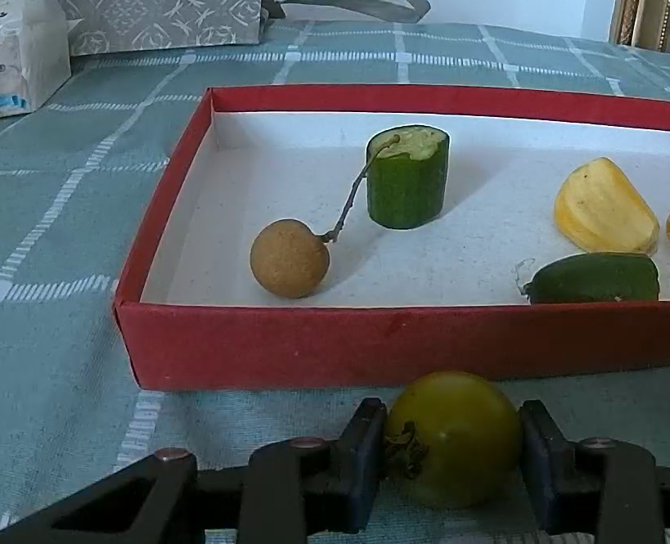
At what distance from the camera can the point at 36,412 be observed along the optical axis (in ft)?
0.583

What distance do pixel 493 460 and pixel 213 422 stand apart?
8.7cm

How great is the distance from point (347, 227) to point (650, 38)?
63.9cm

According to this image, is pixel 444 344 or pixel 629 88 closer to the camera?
pixel 444 344

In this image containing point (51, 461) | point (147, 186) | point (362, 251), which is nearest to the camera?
point (51, 461)

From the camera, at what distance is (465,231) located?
0.260 meters

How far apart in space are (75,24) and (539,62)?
1.344ft

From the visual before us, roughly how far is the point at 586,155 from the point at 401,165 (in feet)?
0.493

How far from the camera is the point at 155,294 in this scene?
20.8 centimetres

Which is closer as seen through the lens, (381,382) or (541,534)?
(541,534)

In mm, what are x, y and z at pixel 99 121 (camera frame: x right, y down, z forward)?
(-159, -97, 377)

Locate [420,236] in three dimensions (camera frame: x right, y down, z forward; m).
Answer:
(0.036, -0.015, 0.256)

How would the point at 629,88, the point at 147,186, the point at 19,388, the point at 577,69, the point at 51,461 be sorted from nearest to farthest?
the point at 51,461 → the point at 19,388 → the point at 147,186 → the point at 629,88 → the point at 577,69

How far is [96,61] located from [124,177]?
255 mm

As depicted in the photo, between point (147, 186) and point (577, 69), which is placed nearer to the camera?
point (147, 186)

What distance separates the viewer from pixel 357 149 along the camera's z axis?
32.7 cm

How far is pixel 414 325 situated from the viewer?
0.556 feet

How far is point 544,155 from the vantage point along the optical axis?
0.326 m

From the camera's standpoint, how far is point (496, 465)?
128mm

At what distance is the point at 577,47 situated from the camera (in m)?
0.582

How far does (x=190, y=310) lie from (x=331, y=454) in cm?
7.4

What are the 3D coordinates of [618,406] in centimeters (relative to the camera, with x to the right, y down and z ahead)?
(8.9, 4.4, 17.8)

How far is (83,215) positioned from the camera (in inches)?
10.93
